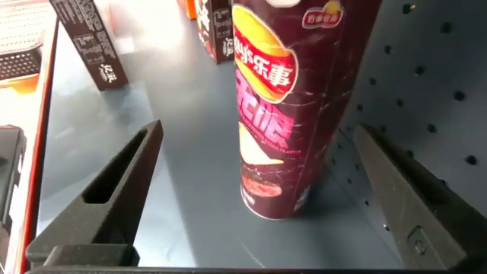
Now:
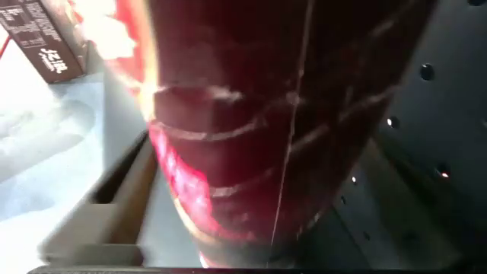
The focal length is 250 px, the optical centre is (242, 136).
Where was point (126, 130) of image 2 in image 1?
[172, 124]
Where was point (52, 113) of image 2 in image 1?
[110, 114]
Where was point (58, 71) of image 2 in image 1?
[110, 81]
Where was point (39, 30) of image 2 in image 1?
[102, 50]
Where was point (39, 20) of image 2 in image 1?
[103, 43]
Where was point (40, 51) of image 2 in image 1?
[100, 66]
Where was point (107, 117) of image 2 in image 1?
[155, 115]
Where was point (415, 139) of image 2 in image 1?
[370, 114]
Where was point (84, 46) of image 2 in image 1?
[123, 60]
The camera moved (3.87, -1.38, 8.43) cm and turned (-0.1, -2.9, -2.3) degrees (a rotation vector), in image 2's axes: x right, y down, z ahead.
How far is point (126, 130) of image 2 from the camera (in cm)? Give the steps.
Match in image 1: (172, 124)
Lens distortion: small
With the camera's turn undone = (172, 124) rotated by (0.1, 2.9, 2.3) degrees = (186, 121)
Parallax in x = 186 - 126 = 60 px
Pixels from centre = 186 - 242 = -56 px
Depth = (focal length · move right - pixels from centre · move ahead) / parallax = (250 · 3.87 - (-56) · 8.43) / 60 = (967.5 - (-472.08)) / 60 = 1439.58 / 60 = 24.0 cm
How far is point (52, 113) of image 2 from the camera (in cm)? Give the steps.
Match in image 1: (110, 114)
Lens distortion: small
With the camera's turn undone = (110, 114) rotated by (0.1, 2.9, 2.3) degrees = (127, 109)
Parallax in x = 127 - 52 = 75 px
Pixels from centre = 127 - 242 = -115 px
Depth = (focal length · move right - pixels from centre · move ahead) / parallax = (250 · 3.87 - (-115) · 8.43) / 75 = (967.5 - (-969.45)) / 75 = 1936.95 / 75 = 25.8 cm
